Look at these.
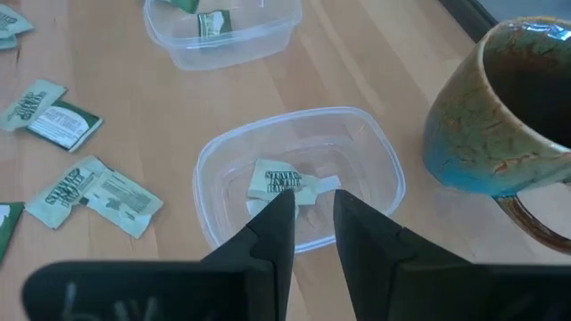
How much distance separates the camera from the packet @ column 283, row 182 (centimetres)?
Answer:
roughly 24.0 centimetres
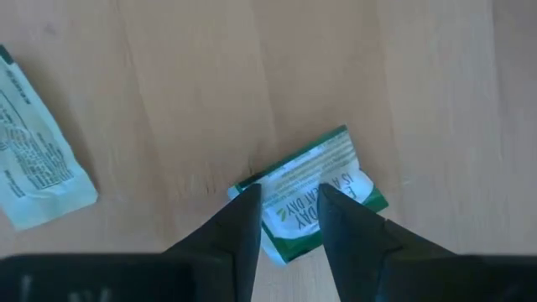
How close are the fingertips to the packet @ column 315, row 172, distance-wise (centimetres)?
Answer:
roughly 1.3 centimetres
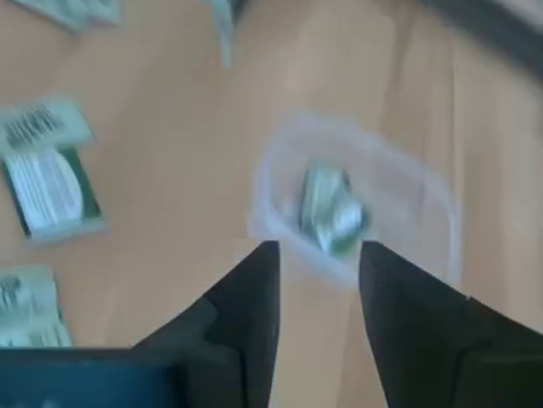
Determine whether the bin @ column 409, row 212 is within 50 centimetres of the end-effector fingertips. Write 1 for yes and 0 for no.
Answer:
1
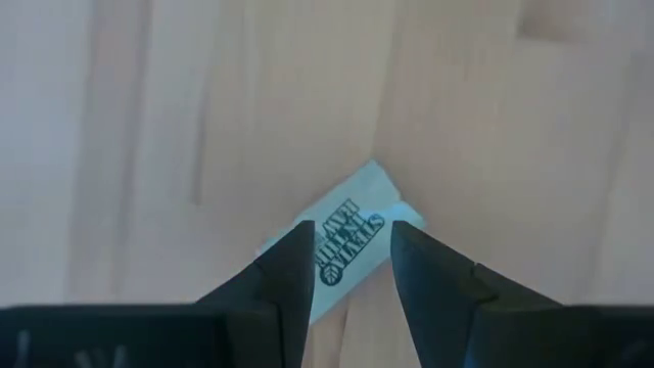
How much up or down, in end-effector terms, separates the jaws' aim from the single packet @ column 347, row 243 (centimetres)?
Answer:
down by 1.0 centimetres
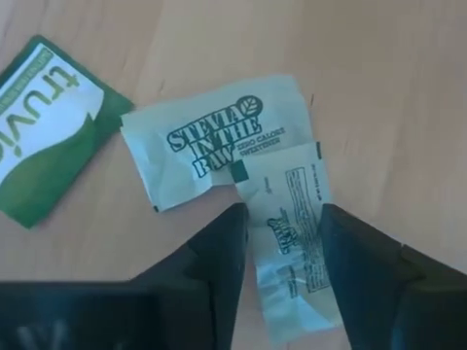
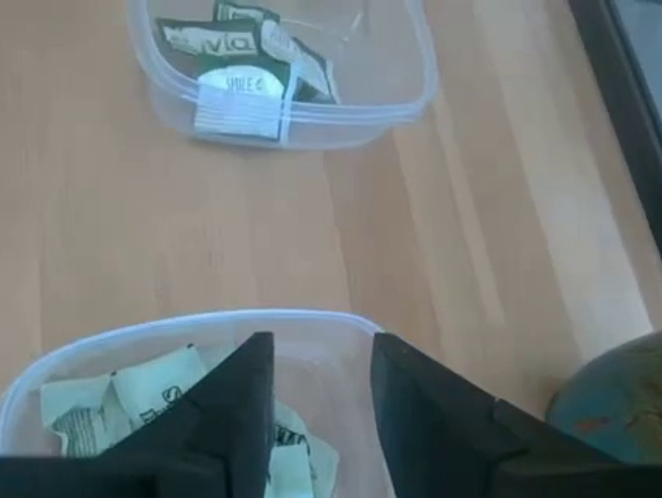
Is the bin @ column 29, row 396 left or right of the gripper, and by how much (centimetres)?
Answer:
left by 10.5 centimetres
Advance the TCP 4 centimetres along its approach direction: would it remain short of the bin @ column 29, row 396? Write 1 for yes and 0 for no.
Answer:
1
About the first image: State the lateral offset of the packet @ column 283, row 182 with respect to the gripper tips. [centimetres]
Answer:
left by 1.3 centimetres
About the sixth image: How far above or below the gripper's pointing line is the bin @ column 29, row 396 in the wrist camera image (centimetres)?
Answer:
down by 5.3 centimetres
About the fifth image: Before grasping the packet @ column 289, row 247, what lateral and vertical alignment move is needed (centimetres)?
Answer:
right by 0.2 centimetres / down by 0.7 centimetres
